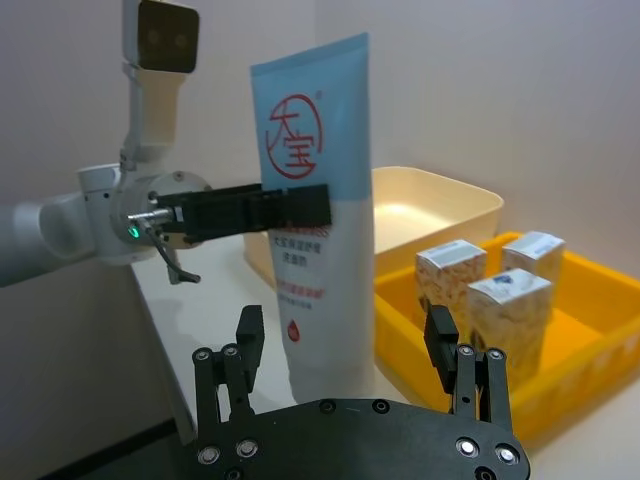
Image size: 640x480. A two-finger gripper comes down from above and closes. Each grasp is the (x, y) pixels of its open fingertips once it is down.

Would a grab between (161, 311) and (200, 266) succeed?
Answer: Yes

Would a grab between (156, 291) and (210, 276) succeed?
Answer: Yes

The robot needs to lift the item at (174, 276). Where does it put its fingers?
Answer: [[160, 285], [202, 277]]

